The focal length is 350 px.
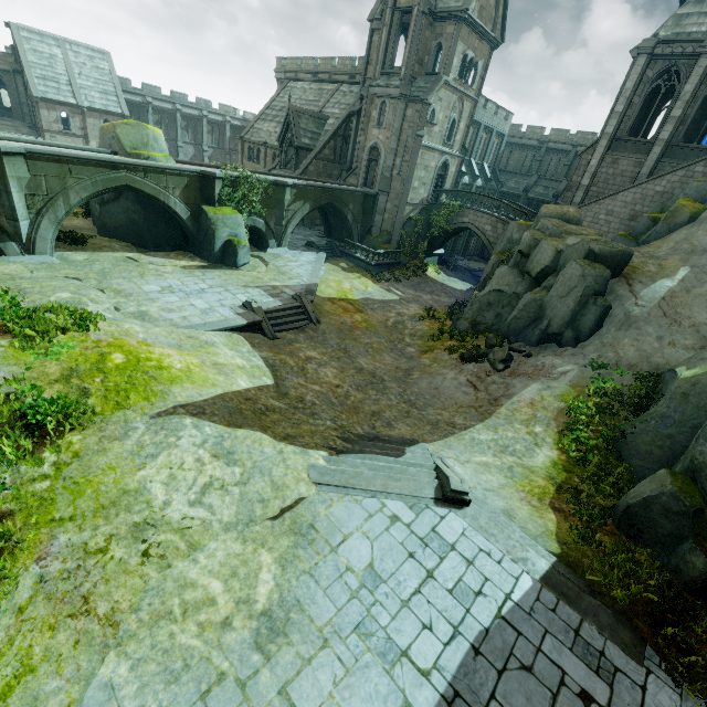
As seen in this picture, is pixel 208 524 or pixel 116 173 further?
pixel 116 173

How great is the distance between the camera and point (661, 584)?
7867 mm

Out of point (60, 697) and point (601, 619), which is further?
point (601, 619)

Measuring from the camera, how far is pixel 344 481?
30.1 feet

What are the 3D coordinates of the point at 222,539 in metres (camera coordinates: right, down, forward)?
(-2.71, 3.85, 7.32)

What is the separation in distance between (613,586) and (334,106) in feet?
139

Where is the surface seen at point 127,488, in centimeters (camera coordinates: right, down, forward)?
(-467, 280, 731)

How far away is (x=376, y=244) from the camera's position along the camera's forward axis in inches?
1275

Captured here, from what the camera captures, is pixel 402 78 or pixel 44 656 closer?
pixel 44 656

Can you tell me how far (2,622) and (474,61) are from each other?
40280mm

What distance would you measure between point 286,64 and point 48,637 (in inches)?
2095

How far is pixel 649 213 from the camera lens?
22469mm

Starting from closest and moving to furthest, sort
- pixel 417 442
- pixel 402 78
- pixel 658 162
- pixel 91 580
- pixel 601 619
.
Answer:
1. pixel 91 580
2. pixel 601 619
3. pixel 417 442
4. pixel 658 162
5. pixel 402 78

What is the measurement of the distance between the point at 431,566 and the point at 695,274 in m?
18.7

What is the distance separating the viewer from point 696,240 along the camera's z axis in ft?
59.1

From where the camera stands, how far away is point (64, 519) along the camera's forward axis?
6.50 m

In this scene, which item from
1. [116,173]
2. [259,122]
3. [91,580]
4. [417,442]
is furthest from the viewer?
[259,122]

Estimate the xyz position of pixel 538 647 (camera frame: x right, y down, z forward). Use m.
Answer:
(3.50, 5.58, 6.70)

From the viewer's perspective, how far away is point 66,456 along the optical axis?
7.45m

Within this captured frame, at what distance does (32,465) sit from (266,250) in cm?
2151

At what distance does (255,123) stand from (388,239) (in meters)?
24.1

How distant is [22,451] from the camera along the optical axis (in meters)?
7.15

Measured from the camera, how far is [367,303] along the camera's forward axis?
2450 centimetres
